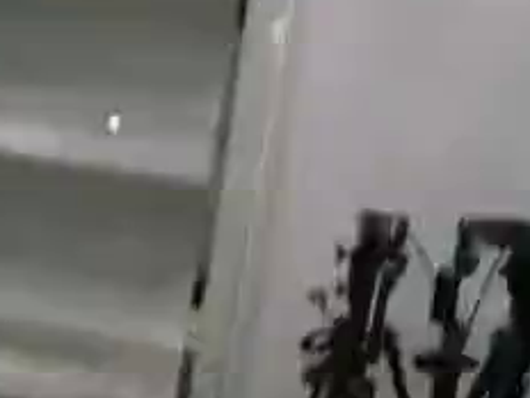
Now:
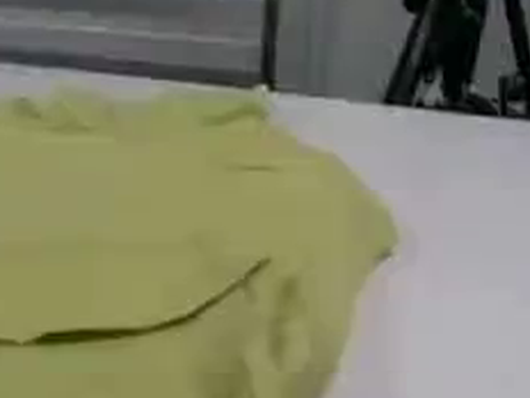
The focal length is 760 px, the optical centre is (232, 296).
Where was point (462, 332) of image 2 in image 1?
out of view
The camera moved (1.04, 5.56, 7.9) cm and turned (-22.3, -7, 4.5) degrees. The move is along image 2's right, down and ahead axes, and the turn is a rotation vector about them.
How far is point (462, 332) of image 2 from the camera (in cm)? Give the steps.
In image 1: out of view, so can't triangulate
Depth: about 27.7 cm
